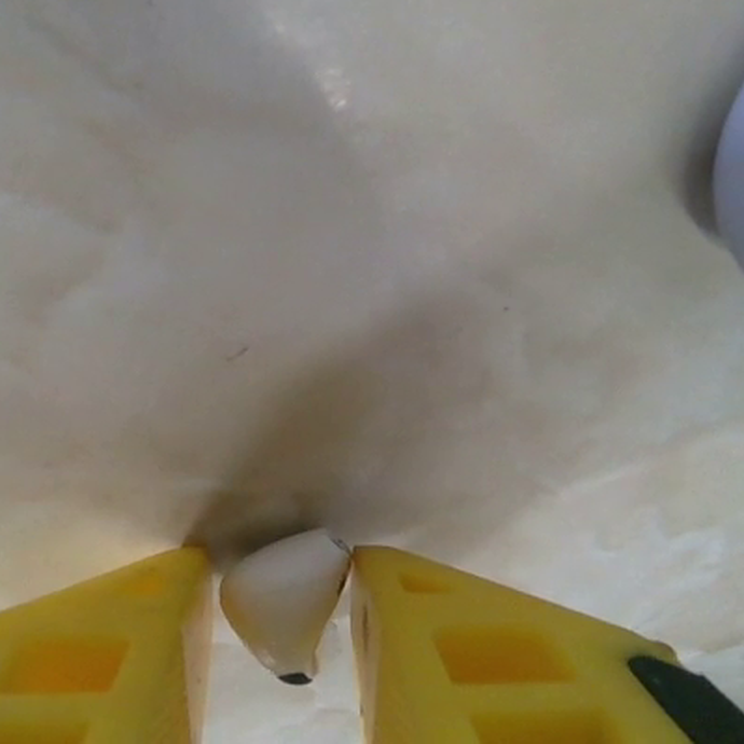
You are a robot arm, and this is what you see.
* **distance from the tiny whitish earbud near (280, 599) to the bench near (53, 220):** 0.05 metres
